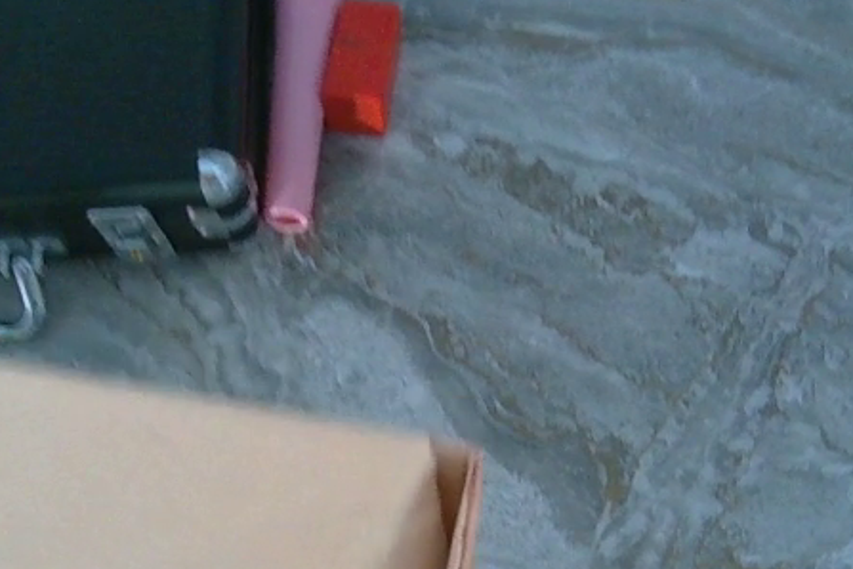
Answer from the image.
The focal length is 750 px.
The vector from the pink tube at (x=298, y=96) to the red block at (x=363, y=69) has a length of 1.3 inches.
The width of the red block is 1.3 inches.
